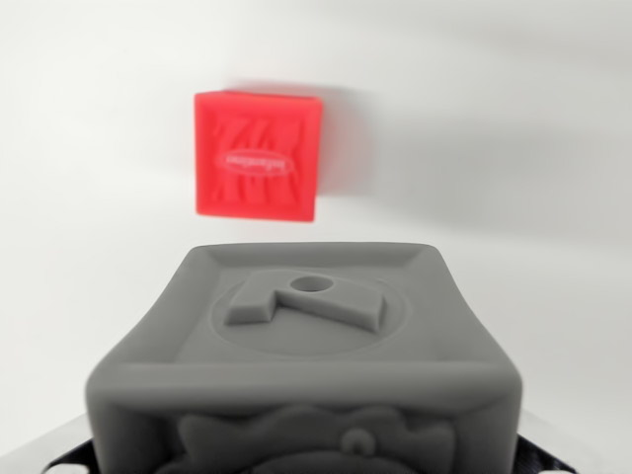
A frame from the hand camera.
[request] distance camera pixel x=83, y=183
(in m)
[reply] roughly 0.275 meters
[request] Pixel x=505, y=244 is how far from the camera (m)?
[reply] roughly 0.283 meters
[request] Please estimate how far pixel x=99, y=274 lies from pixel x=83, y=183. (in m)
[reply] roughly 0.053 meters
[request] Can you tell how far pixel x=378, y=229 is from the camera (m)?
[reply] roughly 0.282 meters
